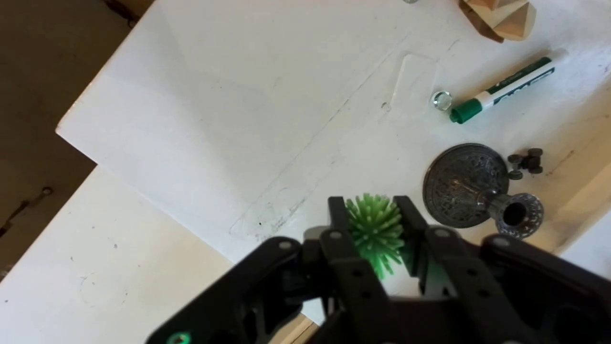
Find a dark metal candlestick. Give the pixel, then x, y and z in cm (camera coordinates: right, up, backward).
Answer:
(458, 191), at (15.2, -1.7, -35.5)

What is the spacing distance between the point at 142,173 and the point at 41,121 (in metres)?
1.275

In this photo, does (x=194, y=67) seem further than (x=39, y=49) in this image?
No

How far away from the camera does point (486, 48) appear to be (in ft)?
1.089

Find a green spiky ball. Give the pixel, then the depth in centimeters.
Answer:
(375, 231), 15.2 centimeters

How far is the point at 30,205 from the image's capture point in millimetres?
1369

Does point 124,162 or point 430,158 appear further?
point 430,158

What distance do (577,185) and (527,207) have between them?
0.138 meters

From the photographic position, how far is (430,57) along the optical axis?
33.0 centimetres

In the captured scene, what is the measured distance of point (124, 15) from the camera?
3.988 ft

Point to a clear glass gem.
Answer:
(442, 100)

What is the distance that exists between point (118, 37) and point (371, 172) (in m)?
1.240

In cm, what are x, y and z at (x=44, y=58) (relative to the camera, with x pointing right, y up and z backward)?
(-92.5, 41.0, -122.9)

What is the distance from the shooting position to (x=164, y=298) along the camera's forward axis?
620mm

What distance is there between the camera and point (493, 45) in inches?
13.06

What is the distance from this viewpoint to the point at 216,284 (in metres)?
0.100

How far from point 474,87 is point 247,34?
0.728 ft

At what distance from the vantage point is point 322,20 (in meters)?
0.312

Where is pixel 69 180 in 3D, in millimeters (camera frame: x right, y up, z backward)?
(-931, -23, -1364)

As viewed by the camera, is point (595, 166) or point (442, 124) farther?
point (595, 166)

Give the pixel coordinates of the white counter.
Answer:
(268, 95)
